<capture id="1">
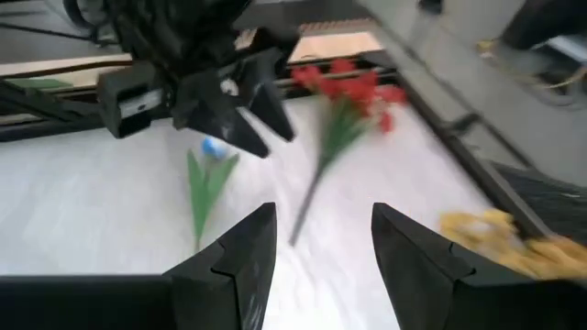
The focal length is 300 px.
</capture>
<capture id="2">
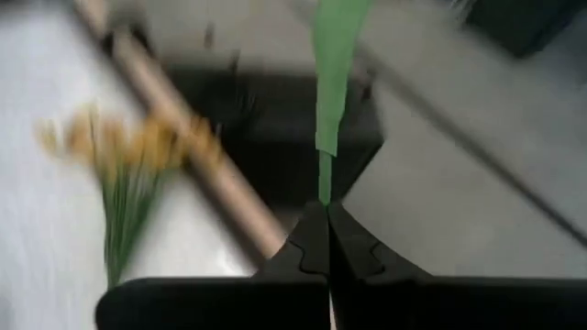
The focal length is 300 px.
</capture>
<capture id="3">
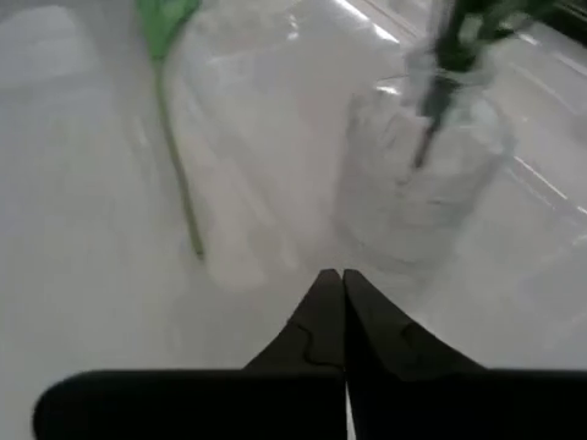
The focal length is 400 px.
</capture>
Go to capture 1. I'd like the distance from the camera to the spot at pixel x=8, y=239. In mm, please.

293mm

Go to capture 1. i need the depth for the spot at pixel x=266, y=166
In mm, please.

379mm

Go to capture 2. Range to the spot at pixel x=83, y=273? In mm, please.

285mm

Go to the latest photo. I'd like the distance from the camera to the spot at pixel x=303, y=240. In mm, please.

216mm

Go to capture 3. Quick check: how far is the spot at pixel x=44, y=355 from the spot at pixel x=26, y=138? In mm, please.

155mm

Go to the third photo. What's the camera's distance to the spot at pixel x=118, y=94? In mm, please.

290mm

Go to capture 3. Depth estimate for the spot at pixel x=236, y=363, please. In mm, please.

172mm

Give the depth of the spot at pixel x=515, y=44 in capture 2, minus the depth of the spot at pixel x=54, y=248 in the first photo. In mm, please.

1555mm

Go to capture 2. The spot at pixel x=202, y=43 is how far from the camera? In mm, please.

1564mm

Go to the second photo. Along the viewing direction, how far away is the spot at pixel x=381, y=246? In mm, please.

71mm

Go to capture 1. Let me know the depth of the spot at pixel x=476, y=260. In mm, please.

64mm

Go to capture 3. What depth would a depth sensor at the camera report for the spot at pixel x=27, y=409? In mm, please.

158mm

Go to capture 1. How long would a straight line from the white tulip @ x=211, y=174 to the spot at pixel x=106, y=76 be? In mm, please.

187mm

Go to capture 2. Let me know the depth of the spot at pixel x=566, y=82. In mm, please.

1870mm

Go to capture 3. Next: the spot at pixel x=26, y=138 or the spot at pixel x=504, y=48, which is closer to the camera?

The spot at pixel x=26, y=138

